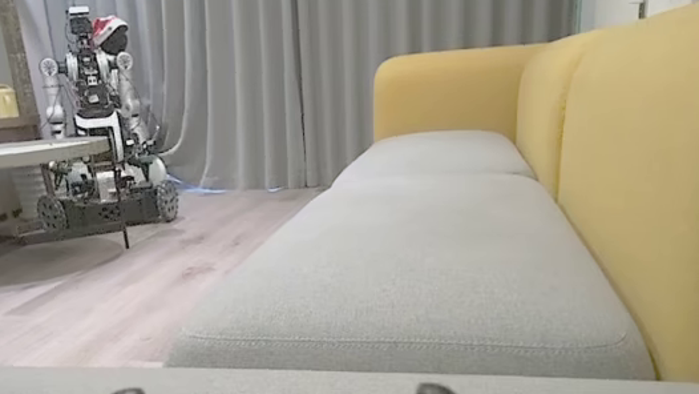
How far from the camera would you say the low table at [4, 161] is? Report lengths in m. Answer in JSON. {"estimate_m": 2.11}
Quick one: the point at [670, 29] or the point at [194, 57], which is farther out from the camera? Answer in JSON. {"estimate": "point at [194, 57]"}
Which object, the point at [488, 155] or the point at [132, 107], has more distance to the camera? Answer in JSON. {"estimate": "point at [132, 107]"}
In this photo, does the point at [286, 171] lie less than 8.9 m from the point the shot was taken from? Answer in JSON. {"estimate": true}
